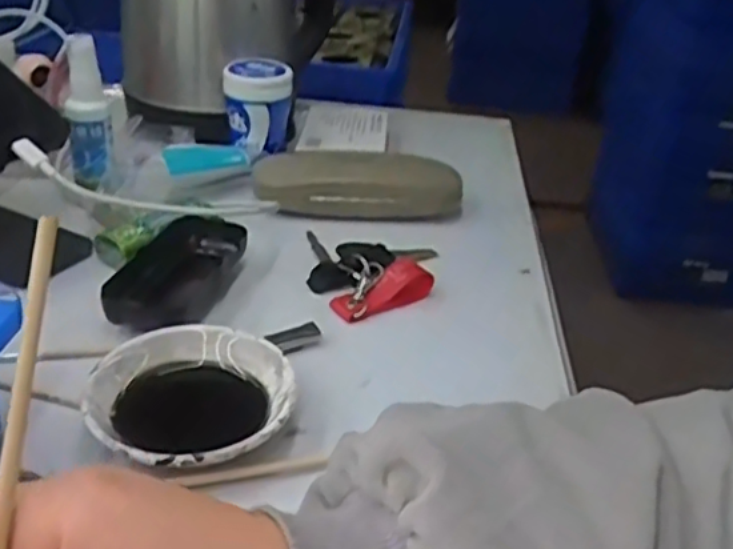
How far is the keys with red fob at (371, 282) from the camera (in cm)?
49.0
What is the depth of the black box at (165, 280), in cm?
45.8
